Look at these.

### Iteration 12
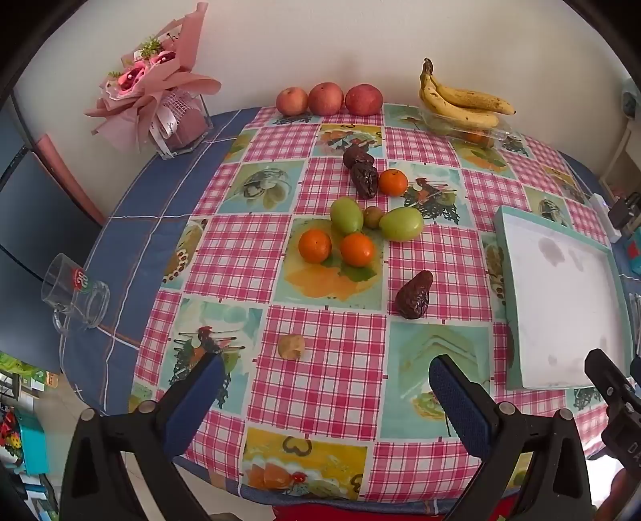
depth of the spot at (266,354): 23.5cm

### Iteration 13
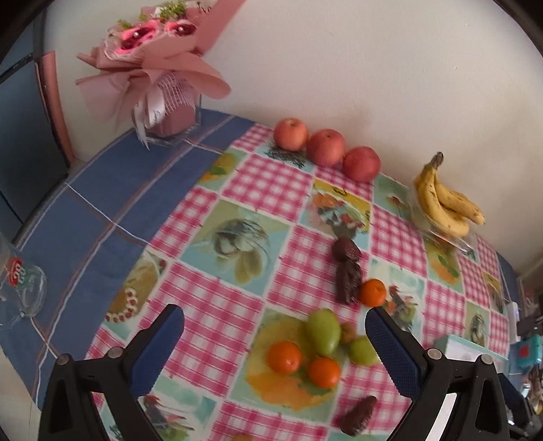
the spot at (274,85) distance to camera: 42.7cm
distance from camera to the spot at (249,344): 20.8cm
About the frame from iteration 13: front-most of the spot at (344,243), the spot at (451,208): The spot at (344,243)

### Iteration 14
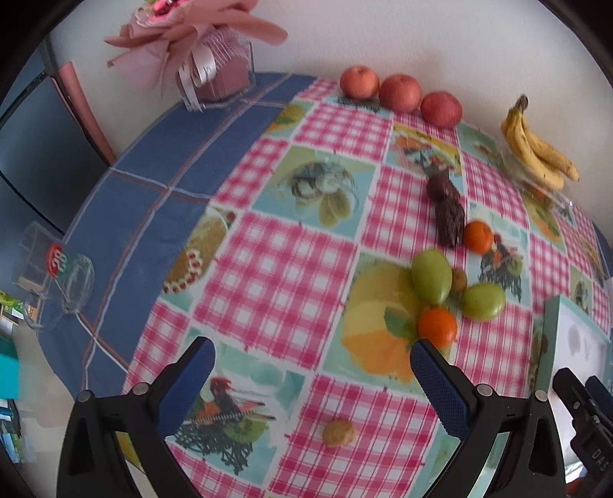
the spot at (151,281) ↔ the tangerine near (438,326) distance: 27.8cm
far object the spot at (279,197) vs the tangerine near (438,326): The spot at (279,197)
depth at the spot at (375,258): 22.0cm

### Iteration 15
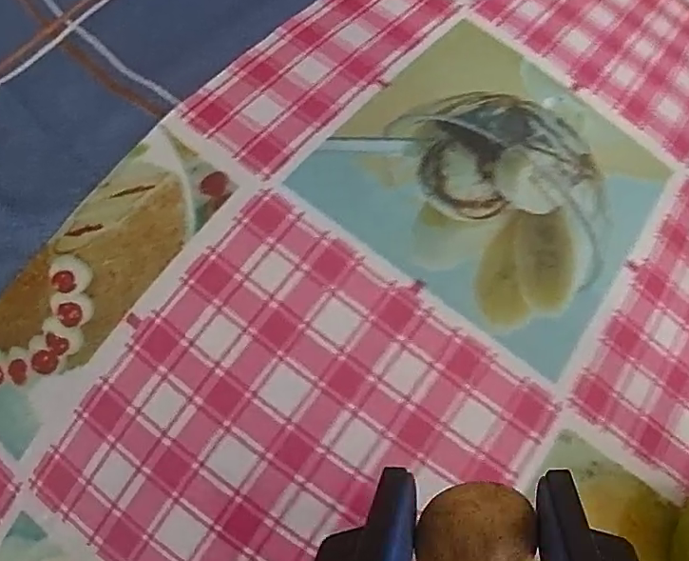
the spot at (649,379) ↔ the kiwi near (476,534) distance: 11.8cm
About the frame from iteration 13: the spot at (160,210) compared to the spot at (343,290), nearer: The spot at (343,290)

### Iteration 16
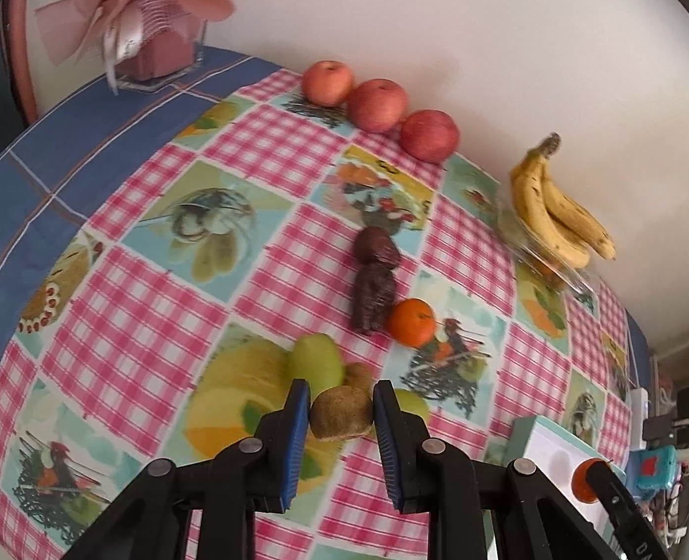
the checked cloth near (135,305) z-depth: 19.0cm
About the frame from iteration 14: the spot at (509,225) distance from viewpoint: 23.6cm
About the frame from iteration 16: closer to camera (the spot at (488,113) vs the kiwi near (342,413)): The kiwi near (342,413)
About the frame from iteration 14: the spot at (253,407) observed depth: 16.8cm
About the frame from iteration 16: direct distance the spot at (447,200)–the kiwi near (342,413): 31.9cm
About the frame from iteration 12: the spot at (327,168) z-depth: 34.8cm
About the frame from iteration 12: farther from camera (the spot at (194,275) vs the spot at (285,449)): The spot at (194,275)
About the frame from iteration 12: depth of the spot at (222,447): 18.9cm
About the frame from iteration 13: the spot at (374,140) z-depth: 42.8cm
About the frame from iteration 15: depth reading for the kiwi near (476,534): 10.2cm
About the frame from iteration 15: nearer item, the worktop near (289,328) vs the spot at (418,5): The worktop near (289,328)
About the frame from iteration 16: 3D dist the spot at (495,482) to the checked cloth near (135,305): 24.0cm
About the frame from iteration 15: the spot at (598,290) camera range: 19.4cm
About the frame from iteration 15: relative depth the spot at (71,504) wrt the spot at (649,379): -3.1cm
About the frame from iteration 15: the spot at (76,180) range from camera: 19.0cm
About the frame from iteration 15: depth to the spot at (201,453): 16.3cm
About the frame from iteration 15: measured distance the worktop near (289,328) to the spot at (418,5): 15.3cm
